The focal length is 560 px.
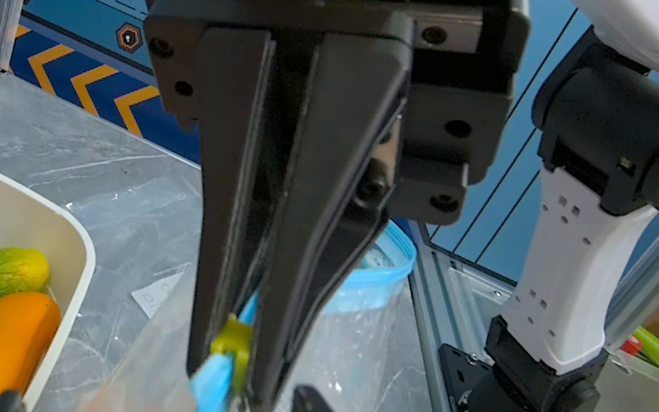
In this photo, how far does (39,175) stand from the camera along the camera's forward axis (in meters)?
0.62

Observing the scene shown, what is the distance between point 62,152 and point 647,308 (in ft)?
2.63

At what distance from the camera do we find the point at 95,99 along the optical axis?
858mm

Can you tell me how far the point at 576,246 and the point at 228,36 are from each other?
416 millimetres

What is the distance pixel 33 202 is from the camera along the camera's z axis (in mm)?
480

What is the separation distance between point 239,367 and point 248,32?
77 millimetres

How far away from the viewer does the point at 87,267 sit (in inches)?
17.73

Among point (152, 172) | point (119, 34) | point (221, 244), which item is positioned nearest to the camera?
point (221, 244)

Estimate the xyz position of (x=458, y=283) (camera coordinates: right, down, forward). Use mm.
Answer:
(168, 95, 919)

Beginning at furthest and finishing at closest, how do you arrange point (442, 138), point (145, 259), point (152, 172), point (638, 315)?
point (638, 315) → point (152, 172) → point (145, 259) → point (442, 138)

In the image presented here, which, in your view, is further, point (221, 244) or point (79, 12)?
point (79, 12)

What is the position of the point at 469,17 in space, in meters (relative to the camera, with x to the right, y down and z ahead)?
(0.034, -0.045, 0.151)

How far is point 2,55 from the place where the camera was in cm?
79.4

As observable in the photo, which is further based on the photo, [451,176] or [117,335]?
[117,335]

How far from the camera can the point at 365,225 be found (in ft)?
0.56

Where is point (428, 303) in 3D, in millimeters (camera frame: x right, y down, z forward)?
(116, 114, 838)

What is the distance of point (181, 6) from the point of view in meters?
0.15

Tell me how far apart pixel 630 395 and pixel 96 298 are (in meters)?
0.71

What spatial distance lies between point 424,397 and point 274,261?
59.1 centimetres

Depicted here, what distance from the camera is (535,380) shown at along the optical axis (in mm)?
601

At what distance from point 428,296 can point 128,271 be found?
43.0 cm

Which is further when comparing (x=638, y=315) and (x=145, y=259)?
(x=638, y=315)

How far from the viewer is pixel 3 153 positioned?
24.13 inches
